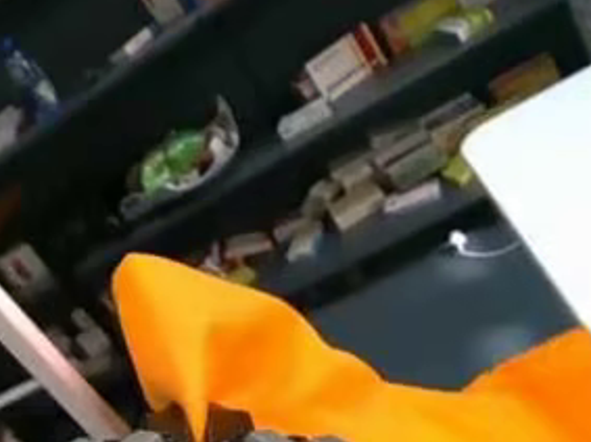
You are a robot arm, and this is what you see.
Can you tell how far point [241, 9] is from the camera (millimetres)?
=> 1770 mm.
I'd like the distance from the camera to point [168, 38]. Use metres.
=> 1.577 m.
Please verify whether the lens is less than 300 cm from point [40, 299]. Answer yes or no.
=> Yes.
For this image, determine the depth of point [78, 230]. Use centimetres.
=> 182.4 cm.
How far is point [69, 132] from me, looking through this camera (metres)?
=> 1.869 m.
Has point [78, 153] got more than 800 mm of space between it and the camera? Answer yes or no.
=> Yes.
